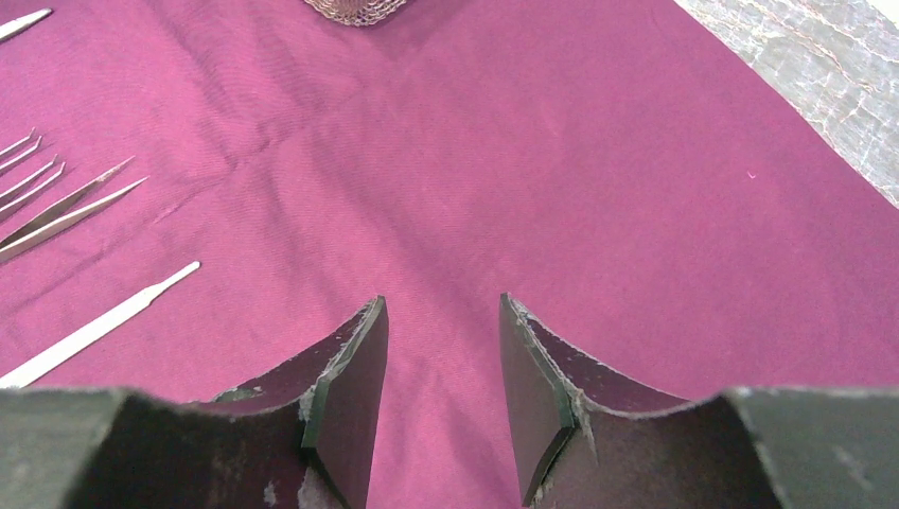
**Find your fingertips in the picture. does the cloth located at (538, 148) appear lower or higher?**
higher

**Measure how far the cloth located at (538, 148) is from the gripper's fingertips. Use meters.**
0.178 m

